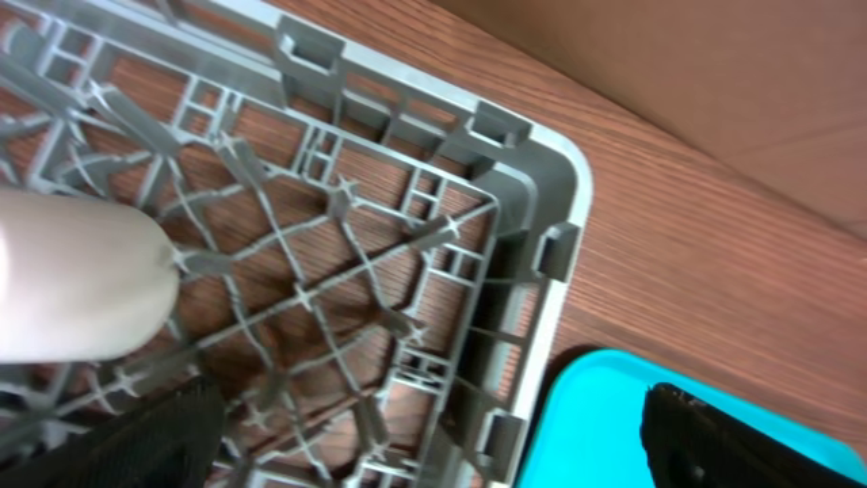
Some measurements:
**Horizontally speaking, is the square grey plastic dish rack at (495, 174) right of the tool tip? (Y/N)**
Y

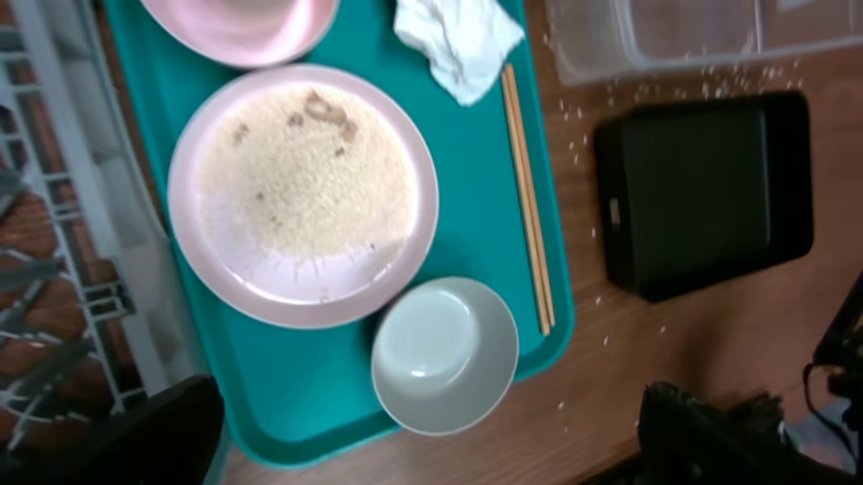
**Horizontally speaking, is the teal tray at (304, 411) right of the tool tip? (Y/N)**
N

